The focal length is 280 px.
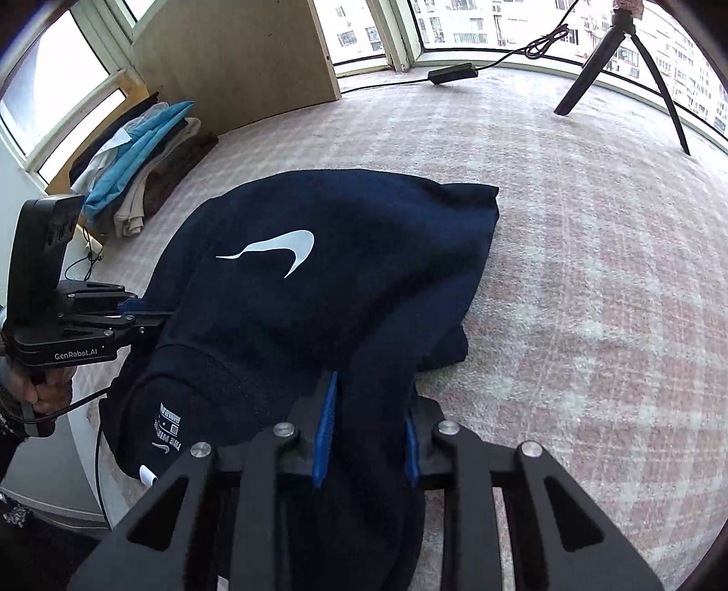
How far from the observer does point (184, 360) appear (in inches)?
5.52

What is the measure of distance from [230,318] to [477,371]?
0.434ft

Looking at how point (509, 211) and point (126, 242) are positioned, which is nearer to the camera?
point (509, 211)

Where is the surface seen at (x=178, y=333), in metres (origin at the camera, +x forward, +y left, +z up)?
(0.153, 0.121, -0.020)

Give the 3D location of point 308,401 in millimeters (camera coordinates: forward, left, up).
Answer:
(92, 19, -34)

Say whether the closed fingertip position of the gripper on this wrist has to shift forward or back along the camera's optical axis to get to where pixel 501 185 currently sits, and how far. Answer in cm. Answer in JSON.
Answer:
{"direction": "forward", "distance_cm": 3.3}

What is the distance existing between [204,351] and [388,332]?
10.6cm

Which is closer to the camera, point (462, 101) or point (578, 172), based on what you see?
point (578, 172)

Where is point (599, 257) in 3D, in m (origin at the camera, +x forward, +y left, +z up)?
(0.118, -0.138, 0.027)

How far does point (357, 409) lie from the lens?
0.353ft

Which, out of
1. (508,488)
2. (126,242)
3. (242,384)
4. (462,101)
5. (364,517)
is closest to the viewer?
(508,488)

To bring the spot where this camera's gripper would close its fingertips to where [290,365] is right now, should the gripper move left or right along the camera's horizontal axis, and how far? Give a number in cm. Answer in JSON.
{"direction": "left", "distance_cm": 3.8}

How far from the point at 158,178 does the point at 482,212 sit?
0.509m

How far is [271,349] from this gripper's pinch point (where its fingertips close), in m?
0.051

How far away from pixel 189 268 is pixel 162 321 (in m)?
0.045

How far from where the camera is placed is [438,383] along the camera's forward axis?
0.120 m

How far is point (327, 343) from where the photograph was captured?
12.8 cm

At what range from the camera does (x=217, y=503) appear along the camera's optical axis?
0.180 ft

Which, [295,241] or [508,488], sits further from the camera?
[295,241]

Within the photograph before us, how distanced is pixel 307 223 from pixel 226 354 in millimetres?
88

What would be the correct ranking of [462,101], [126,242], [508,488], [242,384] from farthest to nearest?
[126,242] > [462,101] > [242,384] > [508,488]

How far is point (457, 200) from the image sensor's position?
0.148 meters

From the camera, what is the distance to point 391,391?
10.6 centimetres

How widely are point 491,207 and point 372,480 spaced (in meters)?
0.154

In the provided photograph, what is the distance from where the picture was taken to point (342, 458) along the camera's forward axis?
0.104 metres

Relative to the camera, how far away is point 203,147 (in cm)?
40.7

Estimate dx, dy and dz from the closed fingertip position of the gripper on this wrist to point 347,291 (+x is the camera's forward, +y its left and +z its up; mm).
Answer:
(3, 9, 42)
